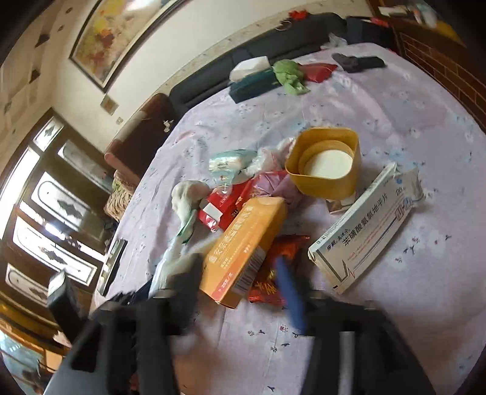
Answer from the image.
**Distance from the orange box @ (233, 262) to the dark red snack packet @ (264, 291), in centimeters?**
3.9 cm

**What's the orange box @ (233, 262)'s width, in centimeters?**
4.1 cm

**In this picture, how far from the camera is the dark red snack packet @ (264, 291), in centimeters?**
14.8 cm

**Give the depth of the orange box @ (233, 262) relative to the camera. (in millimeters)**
142 mm

